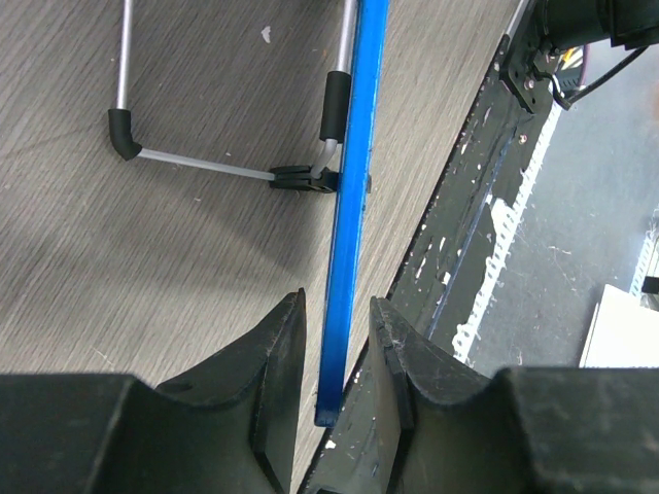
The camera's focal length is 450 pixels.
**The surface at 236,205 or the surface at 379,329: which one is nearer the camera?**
The surface at 379,329 is nearer.

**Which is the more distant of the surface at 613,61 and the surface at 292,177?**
The farther one is the surface at 613,61.

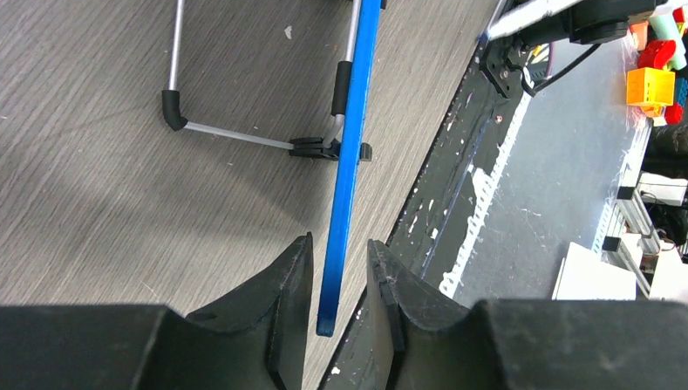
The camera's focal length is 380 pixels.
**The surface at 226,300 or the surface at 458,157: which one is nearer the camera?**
The surface at 226,300 is nearer.

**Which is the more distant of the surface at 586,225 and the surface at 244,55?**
The farther one is the surface at 586,225.

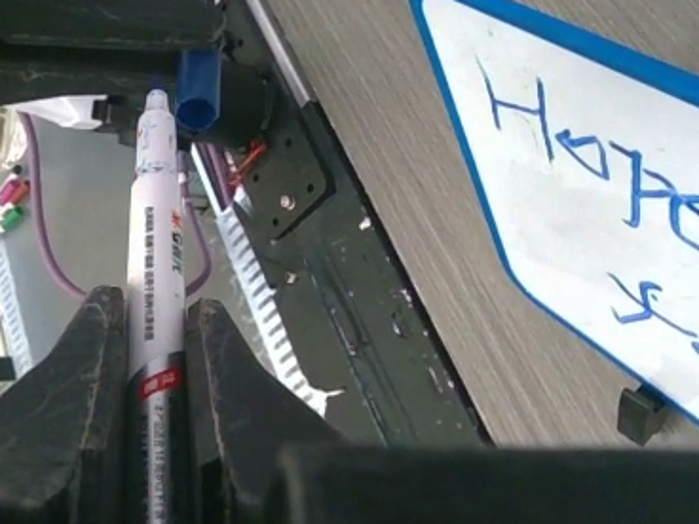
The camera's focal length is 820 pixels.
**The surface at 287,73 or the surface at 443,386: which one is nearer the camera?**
The surface at 443,386 is nearer.

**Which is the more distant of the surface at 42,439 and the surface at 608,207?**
The farther one is the surface at 608,207.

